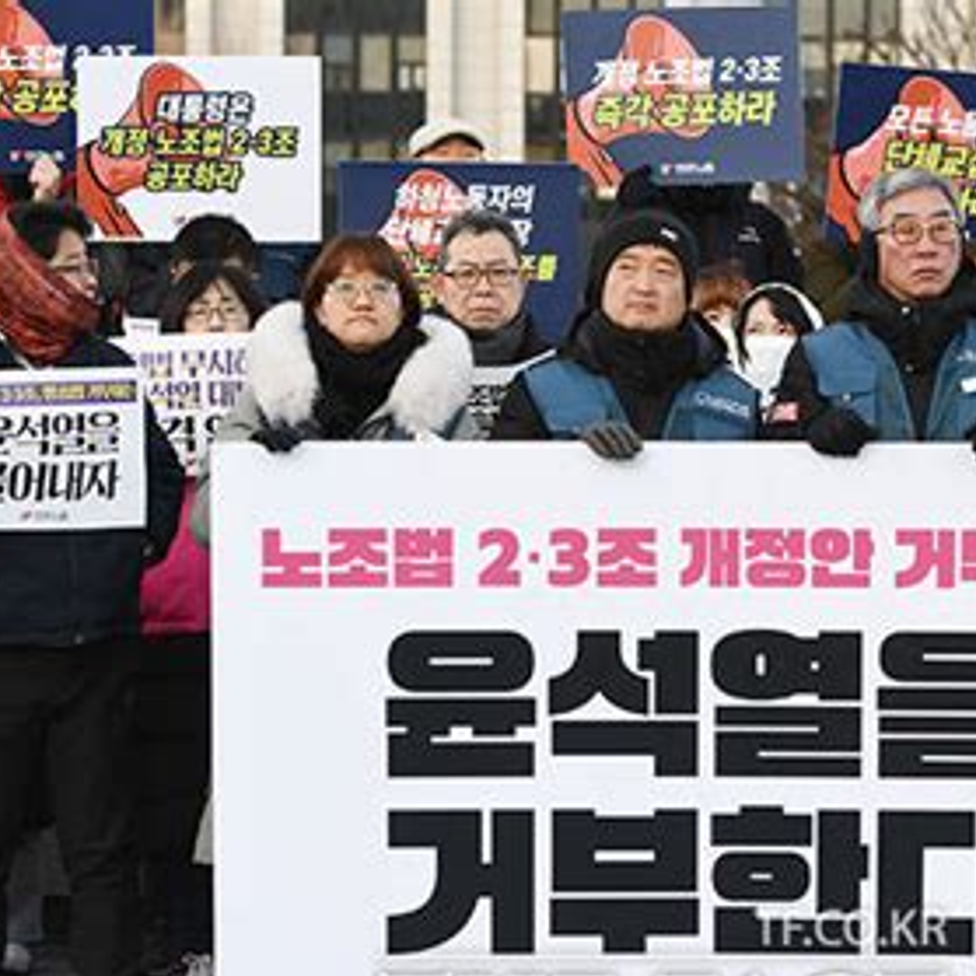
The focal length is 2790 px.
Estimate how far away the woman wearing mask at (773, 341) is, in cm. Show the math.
Edges: (800, 291), (742, 377)
True span ≈ 32.4 cm
Span in the image = √((800 - 742)² + (377 - 291)²) = 104 px
Distance from the camera = focal length · true span / span in the image = 2790 · 32.4 / 104 = 869.2 cm
